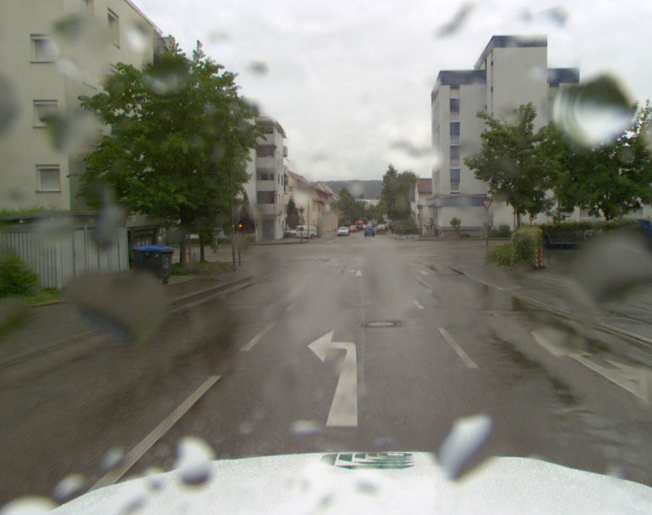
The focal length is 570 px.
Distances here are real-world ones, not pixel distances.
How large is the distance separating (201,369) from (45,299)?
931 cm

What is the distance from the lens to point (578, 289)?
1497cm

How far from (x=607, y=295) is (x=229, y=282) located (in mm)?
12394

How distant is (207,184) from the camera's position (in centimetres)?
2392

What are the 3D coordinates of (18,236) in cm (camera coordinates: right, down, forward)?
(-874, -62, 1676)

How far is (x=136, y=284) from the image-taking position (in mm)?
19196

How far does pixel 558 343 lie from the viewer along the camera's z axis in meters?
8.00

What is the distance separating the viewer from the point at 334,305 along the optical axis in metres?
12.9

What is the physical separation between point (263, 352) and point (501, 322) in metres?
4.87

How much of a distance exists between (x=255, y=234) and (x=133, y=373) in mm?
61023

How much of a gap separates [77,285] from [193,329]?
998 cm

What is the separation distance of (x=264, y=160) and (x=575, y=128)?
3982 centimetres

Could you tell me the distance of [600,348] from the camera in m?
7.66

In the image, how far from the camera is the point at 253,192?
2639 inches

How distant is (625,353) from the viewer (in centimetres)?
738

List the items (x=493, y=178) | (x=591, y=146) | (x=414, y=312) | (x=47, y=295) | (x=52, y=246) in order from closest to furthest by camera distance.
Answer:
(x=414, y=312) < (x=47, y=295) < (x=52, y=246) < (x=493, y=178) < (x=591, y=146)

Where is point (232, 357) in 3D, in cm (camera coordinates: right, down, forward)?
(-118, 127, 749)

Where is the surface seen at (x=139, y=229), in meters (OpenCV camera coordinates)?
(-10.62, -1.64, 33.24)

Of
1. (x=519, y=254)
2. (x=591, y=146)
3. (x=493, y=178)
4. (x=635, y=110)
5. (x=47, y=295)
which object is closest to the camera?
(x=47, y=295)

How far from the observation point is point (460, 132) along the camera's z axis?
66.4m

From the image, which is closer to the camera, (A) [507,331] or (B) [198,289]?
(A) [507,331]

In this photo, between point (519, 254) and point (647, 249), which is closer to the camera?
point (519, 254)

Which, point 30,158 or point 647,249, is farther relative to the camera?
point 647,249
